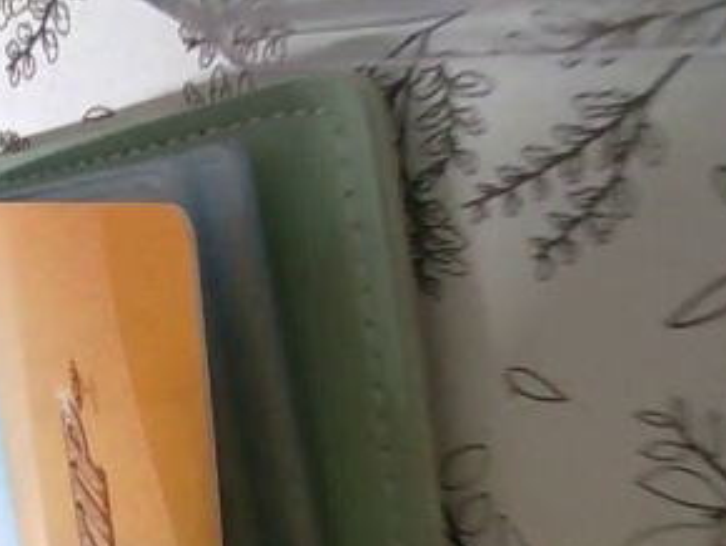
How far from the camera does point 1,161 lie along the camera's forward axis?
12.2 cm

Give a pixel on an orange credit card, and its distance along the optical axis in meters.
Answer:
[88, 414], 0.094 meters

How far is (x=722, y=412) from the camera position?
8.4 cm

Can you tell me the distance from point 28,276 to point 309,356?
0.030 m

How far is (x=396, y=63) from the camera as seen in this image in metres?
0.092

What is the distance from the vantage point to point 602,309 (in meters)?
0.087

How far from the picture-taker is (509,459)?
0.094 m

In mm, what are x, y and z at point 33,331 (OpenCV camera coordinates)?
(-34, 6, 97)

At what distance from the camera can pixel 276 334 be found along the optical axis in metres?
0.100

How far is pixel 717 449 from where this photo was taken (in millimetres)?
85

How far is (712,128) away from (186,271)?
4.4 centimetres

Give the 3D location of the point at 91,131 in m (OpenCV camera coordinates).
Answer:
(-0.032, -0.017, 0.113)

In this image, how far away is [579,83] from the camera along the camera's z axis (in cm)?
8.5

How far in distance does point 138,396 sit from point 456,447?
0.031 m
